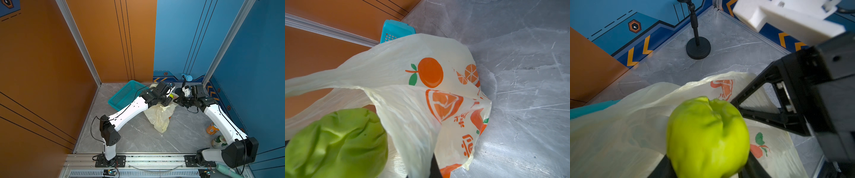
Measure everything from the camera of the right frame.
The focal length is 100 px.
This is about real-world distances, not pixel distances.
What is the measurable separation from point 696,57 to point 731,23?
0.281 metres

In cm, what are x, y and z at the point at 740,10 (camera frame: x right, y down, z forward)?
(3.2, -7.3, 10.1)

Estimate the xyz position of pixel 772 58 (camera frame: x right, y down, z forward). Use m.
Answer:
(0.284, -0.123, 0.453)

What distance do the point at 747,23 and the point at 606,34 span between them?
464 mm

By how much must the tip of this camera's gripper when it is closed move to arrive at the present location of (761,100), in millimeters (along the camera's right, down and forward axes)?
(60, -36, 22)

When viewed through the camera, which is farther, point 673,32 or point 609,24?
point 673,32

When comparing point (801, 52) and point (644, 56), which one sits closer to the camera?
point (801, 52)

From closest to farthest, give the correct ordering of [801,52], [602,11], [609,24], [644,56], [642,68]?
[801,52], [602,11], [609,24], [642,68], [644,56]

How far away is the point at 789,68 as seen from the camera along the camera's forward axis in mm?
83

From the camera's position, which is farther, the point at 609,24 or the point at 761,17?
the point at 609,24

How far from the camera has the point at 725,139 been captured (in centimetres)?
6.0

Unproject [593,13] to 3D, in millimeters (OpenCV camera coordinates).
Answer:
(-338, -203, 289)

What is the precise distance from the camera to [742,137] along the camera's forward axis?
0.217 feet

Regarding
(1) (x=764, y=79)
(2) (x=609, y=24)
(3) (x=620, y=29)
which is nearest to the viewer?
(1) (x=764, y=79)

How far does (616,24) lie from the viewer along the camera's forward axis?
1.123 feet

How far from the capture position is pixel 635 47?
16.87 inches

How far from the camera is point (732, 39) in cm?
49.7

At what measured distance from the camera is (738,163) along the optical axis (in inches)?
2.46

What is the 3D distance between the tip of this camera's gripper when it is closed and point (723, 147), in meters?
0.042

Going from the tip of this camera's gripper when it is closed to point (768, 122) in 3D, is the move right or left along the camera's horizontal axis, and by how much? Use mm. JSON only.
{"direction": "right", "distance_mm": 63}

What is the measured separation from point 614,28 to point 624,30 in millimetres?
27

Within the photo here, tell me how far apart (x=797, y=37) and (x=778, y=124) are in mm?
79

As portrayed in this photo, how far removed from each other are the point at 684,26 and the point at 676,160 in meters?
0.598

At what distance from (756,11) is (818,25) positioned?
0.159 ft

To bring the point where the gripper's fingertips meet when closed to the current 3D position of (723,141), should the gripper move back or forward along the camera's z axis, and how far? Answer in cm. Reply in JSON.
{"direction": "back", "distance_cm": 3.6}

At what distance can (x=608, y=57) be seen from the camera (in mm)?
380

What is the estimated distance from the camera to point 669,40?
501 mm
